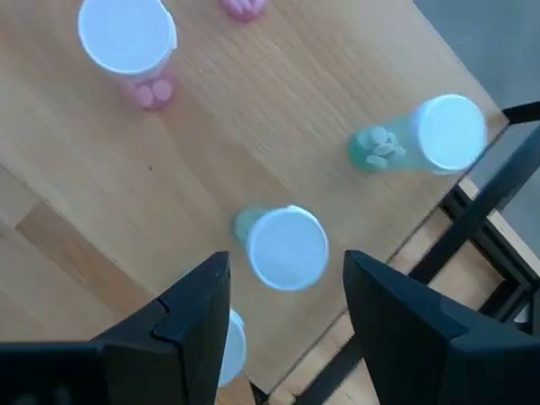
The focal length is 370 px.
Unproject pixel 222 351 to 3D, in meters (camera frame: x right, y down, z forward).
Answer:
(-0.012, 0.037, 0.091)

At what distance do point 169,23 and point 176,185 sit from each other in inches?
3.09

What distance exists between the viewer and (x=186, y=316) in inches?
2.61

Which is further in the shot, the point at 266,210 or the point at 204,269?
the point at 266,210

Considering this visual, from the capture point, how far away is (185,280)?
0.083 meters

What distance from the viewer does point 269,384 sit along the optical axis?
182mm

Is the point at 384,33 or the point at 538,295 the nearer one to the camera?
the point at 384,33

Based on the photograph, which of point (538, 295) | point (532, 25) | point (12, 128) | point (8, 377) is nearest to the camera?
point (8, 377)

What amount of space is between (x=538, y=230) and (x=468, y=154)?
1.600 metres

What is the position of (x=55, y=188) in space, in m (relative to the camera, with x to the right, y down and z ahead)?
(-0.095, -0.006, 0.158)

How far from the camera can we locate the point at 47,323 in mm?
296

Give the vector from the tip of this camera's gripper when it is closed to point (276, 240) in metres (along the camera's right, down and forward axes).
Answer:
(-0.005, -0.007, 0.007)

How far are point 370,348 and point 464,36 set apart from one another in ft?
4.935

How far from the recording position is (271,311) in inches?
7.14

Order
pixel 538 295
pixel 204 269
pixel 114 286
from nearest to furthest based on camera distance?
pixel 204 269
pixel 114 286
pixel 538 295

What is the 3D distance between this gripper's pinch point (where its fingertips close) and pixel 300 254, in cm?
0.9

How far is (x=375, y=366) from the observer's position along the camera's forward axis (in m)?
0.086

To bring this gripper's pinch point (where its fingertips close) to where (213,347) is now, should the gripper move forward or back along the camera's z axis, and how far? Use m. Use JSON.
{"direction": "back", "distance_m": 0.029}

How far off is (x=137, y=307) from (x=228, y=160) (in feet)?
0.660

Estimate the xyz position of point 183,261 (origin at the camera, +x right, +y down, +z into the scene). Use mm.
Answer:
(-41, 28, 171)

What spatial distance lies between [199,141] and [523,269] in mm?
366

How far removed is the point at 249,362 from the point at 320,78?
0.145 meters

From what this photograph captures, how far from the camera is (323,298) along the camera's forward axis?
0.187 meters

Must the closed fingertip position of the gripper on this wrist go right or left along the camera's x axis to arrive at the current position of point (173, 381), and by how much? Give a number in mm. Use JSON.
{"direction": "left", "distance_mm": 22}

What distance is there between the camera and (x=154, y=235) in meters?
0.168

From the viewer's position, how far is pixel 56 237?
29.4cm

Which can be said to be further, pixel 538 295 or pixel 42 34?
pixel 538 295
